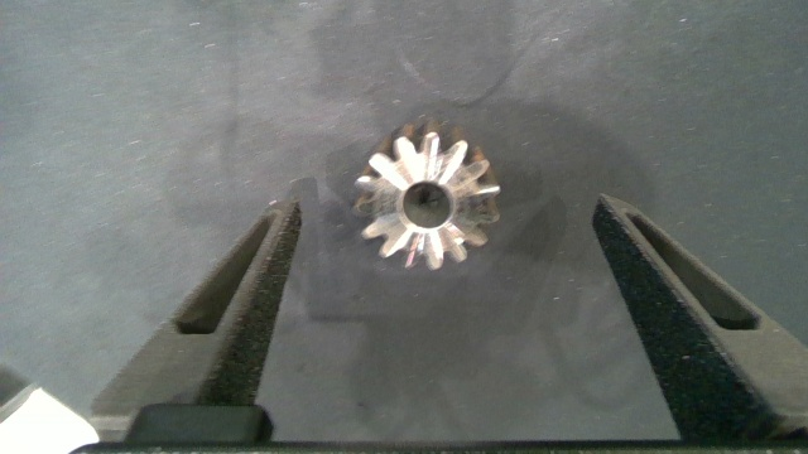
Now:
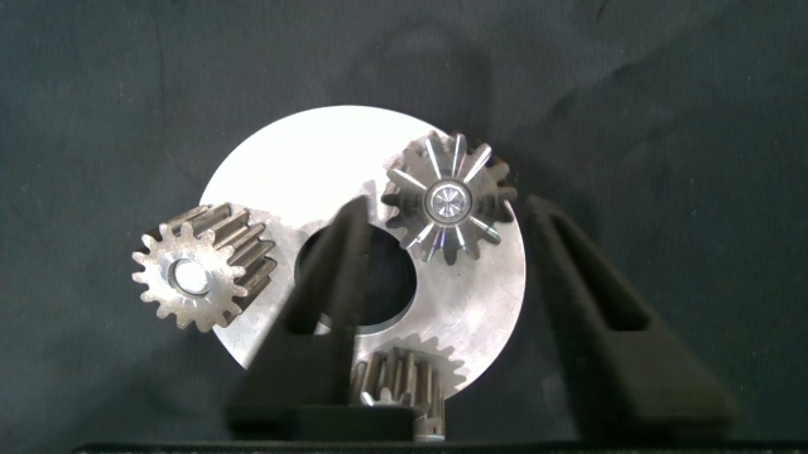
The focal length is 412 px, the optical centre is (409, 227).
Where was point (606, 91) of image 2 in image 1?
out of view
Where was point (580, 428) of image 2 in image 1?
on the gripper
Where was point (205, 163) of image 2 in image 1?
out of view
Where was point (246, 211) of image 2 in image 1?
out of view
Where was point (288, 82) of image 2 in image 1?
out of view
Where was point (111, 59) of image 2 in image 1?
out of view
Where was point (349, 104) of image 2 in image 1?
out of view
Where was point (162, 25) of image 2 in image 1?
out of view
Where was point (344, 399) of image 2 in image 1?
on the gripper
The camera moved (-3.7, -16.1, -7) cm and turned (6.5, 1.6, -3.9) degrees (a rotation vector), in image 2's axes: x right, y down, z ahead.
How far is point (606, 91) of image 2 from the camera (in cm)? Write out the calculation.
Same point in image 1: out of view, so can't triangulate
Depth ≈ 14.7 cm
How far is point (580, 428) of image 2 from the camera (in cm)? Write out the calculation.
Same point in image 1: it moves with the camera, so can't triangulate
Depth ≈ 8.4 cm
